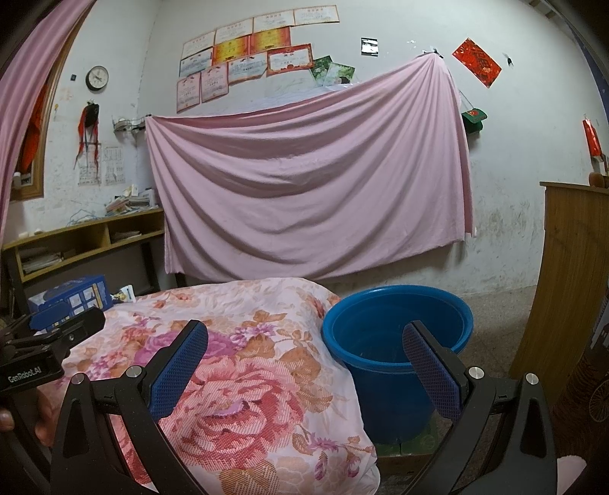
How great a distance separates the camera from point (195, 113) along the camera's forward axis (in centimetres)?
117.9

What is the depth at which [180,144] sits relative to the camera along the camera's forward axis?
1159 mm

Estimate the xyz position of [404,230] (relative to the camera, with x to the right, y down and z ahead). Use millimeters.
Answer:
(512, -117, 1095)

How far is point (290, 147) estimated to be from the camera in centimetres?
112.0

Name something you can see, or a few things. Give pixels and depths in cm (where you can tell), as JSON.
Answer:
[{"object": "carton", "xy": [72, 298]}, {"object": "wooden cabinet", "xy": [570, 273]}, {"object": "blue bucket", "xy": [395, 336], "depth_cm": 48.8}]

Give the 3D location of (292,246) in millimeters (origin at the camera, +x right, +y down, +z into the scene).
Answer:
(-49, -40, 1201)

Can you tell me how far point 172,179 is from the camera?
119.0cm

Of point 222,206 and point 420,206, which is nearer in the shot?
point 420,206

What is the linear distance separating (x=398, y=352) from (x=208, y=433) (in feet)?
1.598

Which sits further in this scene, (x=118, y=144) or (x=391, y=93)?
(x=118, y=144)

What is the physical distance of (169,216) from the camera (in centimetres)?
121.5

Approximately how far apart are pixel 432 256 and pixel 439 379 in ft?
4.276

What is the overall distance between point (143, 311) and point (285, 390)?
0.328 metres

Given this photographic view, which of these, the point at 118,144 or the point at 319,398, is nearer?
the point at 319,398

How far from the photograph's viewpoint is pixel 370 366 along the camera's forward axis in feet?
0.872

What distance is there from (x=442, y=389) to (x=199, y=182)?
1376mm

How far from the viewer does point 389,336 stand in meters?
0.492

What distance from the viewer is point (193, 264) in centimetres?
127.1
